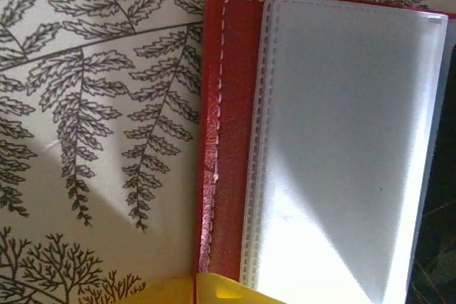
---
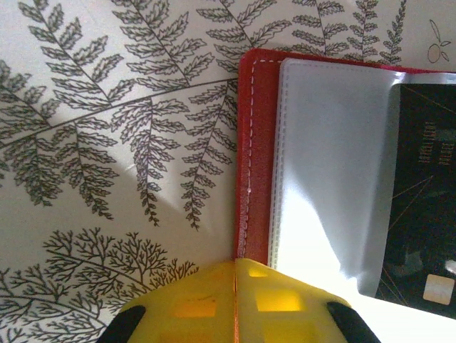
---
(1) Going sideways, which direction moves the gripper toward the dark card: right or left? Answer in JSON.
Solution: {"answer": "right"}
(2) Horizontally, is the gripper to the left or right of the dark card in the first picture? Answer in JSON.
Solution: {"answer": "left"}
